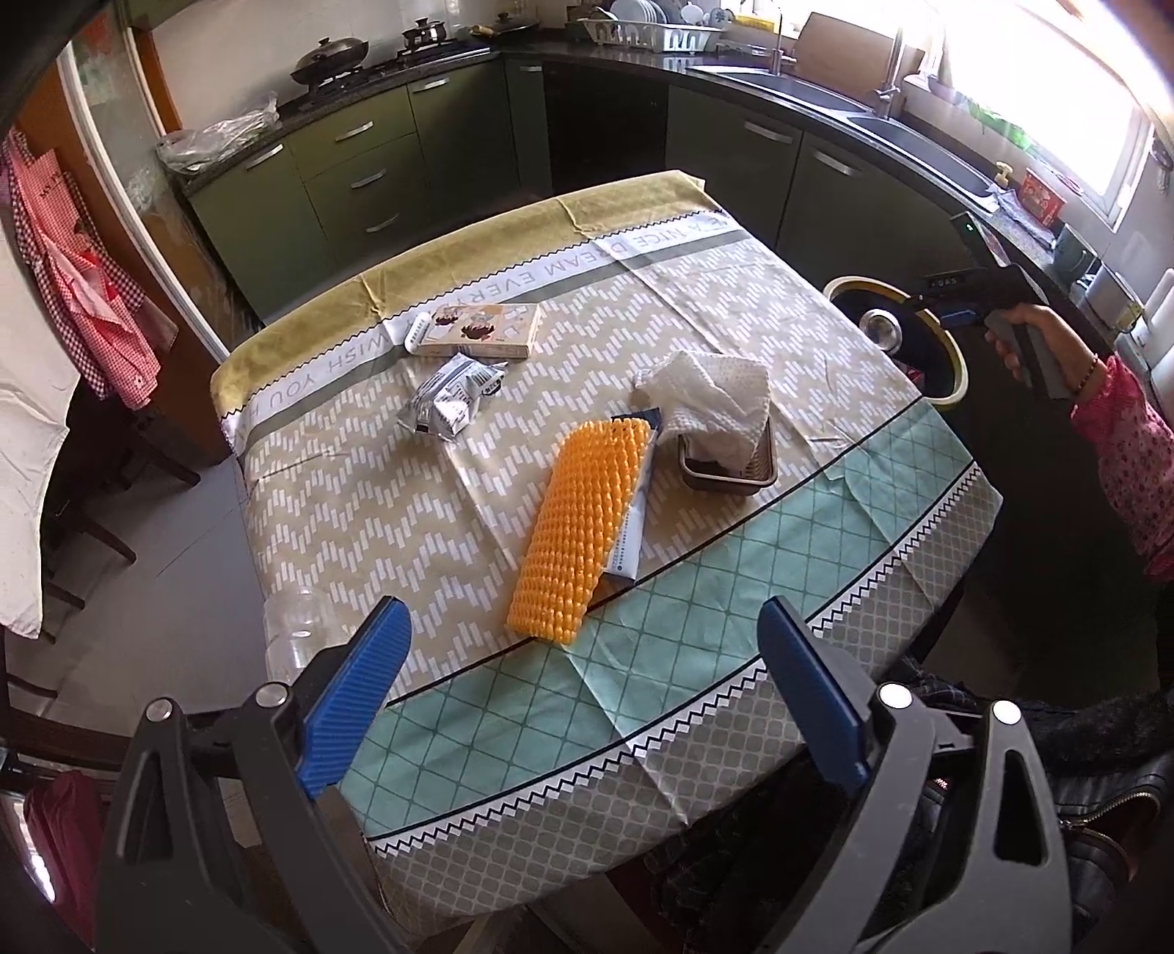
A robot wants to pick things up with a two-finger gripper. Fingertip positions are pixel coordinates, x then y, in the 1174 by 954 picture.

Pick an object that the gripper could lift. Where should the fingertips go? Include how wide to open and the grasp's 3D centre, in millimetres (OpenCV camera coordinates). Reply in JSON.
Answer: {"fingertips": [[434, 366], [495, 414]], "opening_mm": 82, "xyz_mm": [-97, -74, 352]}

